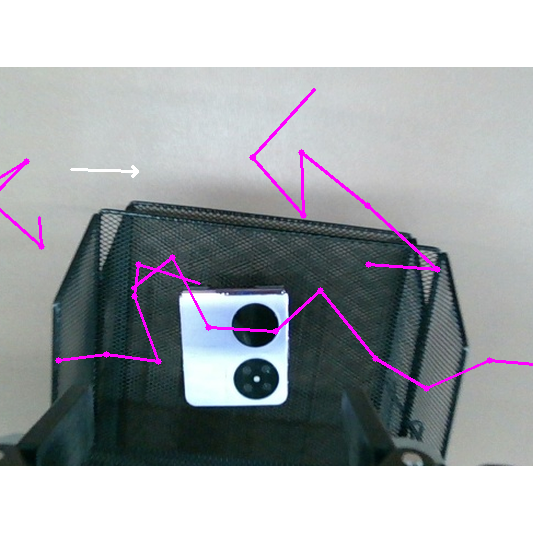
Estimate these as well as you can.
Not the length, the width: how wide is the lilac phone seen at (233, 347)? 7.4 cm
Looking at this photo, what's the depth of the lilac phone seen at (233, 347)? 29.3 cm
